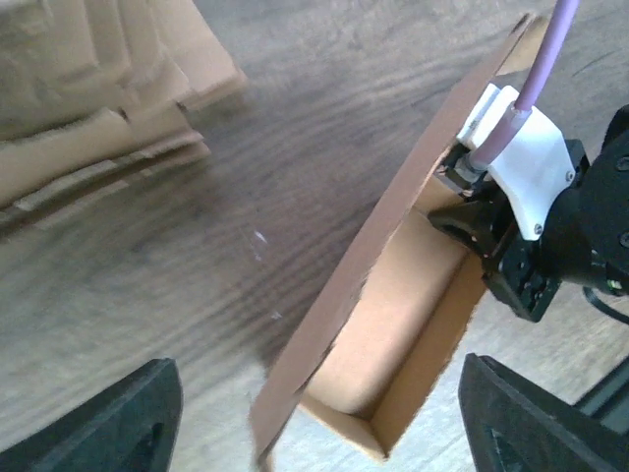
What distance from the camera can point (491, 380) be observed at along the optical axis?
0.259ft

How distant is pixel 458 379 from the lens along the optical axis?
0.316 meters

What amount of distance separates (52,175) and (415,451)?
32.8 centimetres

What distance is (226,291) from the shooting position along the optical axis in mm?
298

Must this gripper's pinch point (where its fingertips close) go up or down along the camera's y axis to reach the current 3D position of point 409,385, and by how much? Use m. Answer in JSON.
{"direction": "down", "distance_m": 0.071}

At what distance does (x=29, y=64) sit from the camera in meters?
0.281

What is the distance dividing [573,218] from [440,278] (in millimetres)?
129

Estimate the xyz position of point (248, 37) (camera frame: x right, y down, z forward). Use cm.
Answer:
(-6.4, -18.3, 34.7)

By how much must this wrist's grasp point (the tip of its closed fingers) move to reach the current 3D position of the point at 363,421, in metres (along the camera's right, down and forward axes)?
(0.033, 0.103, 0.196)

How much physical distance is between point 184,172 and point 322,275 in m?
0.140

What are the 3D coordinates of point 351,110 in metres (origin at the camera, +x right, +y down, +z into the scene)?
(0.030, -0.117, 0.350)

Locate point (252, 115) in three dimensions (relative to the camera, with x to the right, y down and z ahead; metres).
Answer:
(-0.057, -0.107, 0.332)

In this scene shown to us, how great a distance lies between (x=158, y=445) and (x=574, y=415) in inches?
3.21

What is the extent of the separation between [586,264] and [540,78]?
0.104 meters

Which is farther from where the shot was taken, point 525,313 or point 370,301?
point 370,301

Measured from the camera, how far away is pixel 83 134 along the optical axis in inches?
9.28

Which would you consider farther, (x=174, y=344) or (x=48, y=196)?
(x=174, y=344)

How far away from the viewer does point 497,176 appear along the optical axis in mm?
197

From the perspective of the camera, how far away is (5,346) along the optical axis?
0.866 feet

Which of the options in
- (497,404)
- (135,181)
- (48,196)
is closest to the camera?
(497,404)

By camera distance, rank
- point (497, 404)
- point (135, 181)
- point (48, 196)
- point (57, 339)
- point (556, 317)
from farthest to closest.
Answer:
1. point (556, 317)
2. point (135, 181)
3. point (57, 339)
4. point (48, 196)
5. point (497, 404)

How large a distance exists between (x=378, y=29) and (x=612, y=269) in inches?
11.82

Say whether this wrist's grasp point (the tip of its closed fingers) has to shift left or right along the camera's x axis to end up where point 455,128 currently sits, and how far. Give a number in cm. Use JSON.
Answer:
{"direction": "right", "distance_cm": 6.6}

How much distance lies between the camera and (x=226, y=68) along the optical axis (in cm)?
30.7

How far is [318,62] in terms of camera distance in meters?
0.354

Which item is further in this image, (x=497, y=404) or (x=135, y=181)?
(x=135, y=181)

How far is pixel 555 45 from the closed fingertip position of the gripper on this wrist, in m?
0.145
